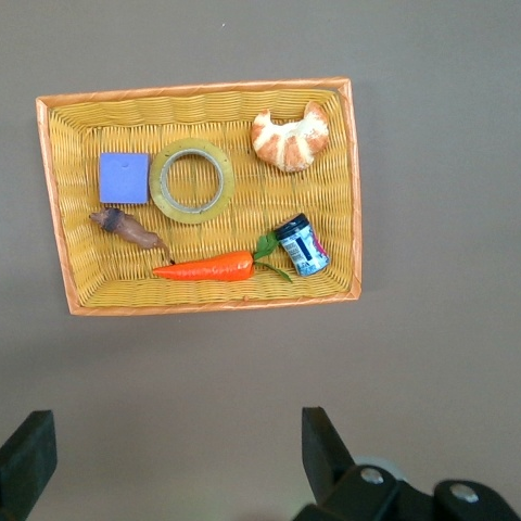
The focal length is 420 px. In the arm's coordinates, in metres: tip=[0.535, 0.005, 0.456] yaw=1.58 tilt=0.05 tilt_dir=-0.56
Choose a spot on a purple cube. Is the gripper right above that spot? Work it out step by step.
Purple cube: at (122, 170)
Where the gripper would land: (206, 253)
Gap right in the picture ≈ -0.103 m
Gap up in the picture ≈ 0.115 m
Picture right, in the arm's axes = (cos(yaw), sin(yaw)) = (cos(1.58), sin(1.58)) = (-0.009, 1.000)
Picture up, in the arm's axes = (-sin(yaw), cos(yaw)) = (-1.000, -0.009)
Move = gap right · picture right + gap up · picture up = -0.103 · (-0.009, 1.000) + 0.115 · (-1.000, -0.009) = (-0.114, -0.104) m
New position = tip + move = (0.535, 0.005) + (-0.114, -0.104) = (0.421, -0.099) m
Length of the move = √((-0.114)² + (-0.104)²) = 0.154 m
Lined up (within 0.02 m)? 0.154 ≥ 0.02, so no
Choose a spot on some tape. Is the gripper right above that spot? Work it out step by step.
Tape: at (173, 208)
Where the gripper would land: (206, 253)
Gap right in the picture ≈ -0.042 m
Gap up in the picture ≈ 0.065 m
Picture right, in the arm's axes = (cos(yaw), sin(yaw)) = (cos(1.58), sin(1.58)) = (-0.009, 1.000)
Picture up, in the arm's axes = (-sin(yaw), cos(yaw)) = (-1.000, -0.009)
Move = gap right · picture right + gap up · picture up = -0.042 · (-0.009, 1.000) + 0.065 · (-1.000, -0.009) = (-0.065, -0.043) m
New position = tip + move = (0.535, 0.005) + (-0.065, -0.043) = (0.470, -0.038) m
Length of the move = √((-0.065)² + (-0.043)²) = 0.078 m
Lined up (within 0.02 m)? 0.078 ≥ 0.02, so no
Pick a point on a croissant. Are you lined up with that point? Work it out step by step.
Croissant: at (288, 145)
Where the gripper would land: (206, 253)
Gap right in the picture ≈ 0.108 m
Gap up in the picture ≈ 0.145 m
Picture right, in the arm's axes = (cos(yaw), sin(yaw)) = (cos(1.58), sin(1.58)) = (-0.009, 1.000)
Picture up, in the arm's axes = (-sin(yaw), cos(yaw)) = (-1.000, -0.009)
Move = gap right · picture right + gap up · picture up = 0.108 · (-0.009, 1.000) + 0.145 · (-1.000, -0.009) = (-0.146, 0.107) m
New position = tip + move = (0.535, 0.005) + (-0.146, 0.107) = (0.389, 0.112) m
Length of the move = √((-0.146)² + 0.107²) = 0.181 m
Lined up (within 0.02 m)? 0.181 ≥ 0.02, so no
